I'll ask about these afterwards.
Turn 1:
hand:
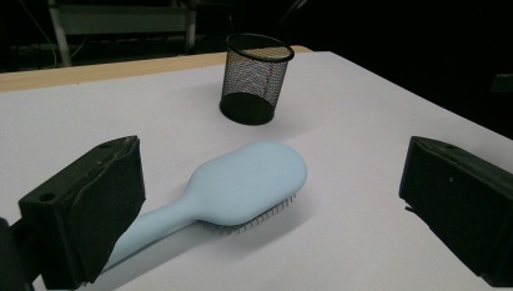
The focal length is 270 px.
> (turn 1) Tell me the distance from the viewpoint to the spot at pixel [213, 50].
1.166 m
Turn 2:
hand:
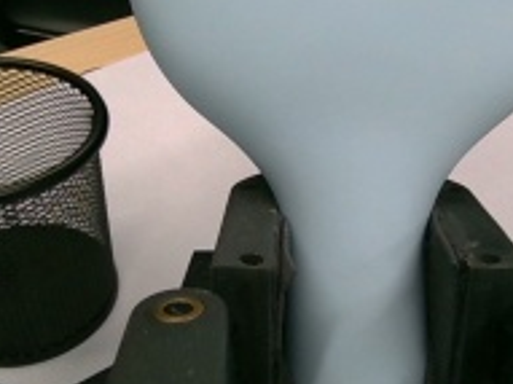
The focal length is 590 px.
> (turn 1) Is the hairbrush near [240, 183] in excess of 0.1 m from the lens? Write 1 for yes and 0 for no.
1
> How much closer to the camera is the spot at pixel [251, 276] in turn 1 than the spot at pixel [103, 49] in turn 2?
0.295 m
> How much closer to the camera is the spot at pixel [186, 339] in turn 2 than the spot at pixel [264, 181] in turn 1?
0.176 m
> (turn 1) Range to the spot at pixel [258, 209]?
0.227 m
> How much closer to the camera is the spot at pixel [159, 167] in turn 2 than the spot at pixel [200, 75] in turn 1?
0.105 m
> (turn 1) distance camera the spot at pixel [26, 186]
0.235 m
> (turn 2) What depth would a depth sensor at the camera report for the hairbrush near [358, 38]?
0.075 m
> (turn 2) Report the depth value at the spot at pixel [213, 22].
0.078 m
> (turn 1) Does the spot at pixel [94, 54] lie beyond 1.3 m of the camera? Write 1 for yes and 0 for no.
1
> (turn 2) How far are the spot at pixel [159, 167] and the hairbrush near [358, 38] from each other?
0.296 m
